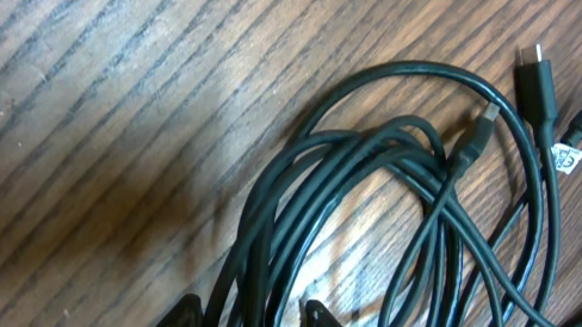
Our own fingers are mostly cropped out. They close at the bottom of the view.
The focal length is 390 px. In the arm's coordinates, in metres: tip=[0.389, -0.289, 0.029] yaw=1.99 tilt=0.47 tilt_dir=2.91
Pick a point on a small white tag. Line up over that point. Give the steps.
Small white tag: at (568, 155)
Going straight down, the gripper lands at: (246, 306)
Offset right in the image ≈ 0.154 m
Offset up in the image ≈ 0.040 m
Image right, in the arm's axes = (cos(yaw), sin(yaw)) = (cos(1.99), sin(1.99)) = (-0.407, 0.913)
Image up, in the arm's axes = (-sin(yaw), cos(yaw)) = (-0.913, -0.407)
Move = offset right × image right + offset up × image up = 0.154 × (-0.407, 0.913) + 0.040 × (-0.913, -0.407) = (-0.099, 0.124) m
New position = tip + move = (0.389, -0.289) + (-0.099, 0.124) = (0.290, -0.165) m
Length of the move = √((-0.099)² + 0.124²) = 0.159 m
Lined up before the move (within 0.02 m)? 0.159 ≥ 0.02, so no
